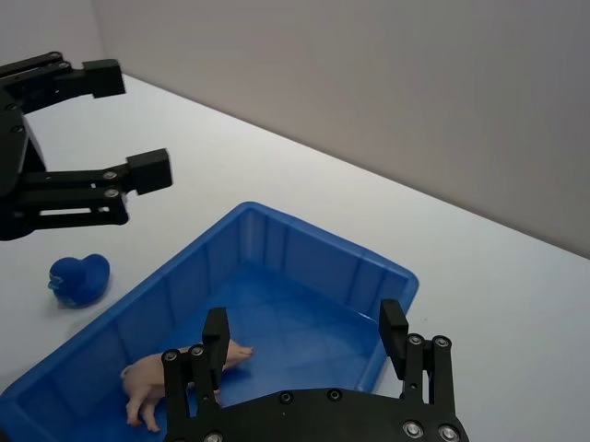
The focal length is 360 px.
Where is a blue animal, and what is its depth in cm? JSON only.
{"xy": [78, 279], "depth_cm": 31.8}
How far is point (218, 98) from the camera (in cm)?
68.7
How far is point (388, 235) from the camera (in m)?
0.445
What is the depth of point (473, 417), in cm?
28.2
